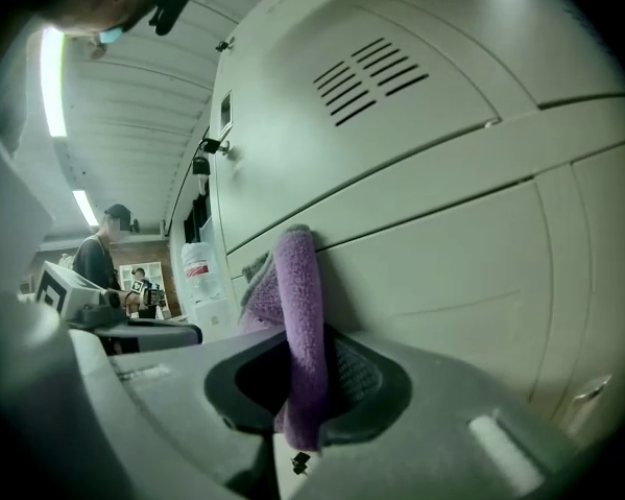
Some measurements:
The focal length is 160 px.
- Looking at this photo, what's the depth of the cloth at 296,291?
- Roughly 93 mm.
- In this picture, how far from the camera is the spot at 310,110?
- Roughly 97 mm.
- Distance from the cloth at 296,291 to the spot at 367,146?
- Roughly 96 mm.
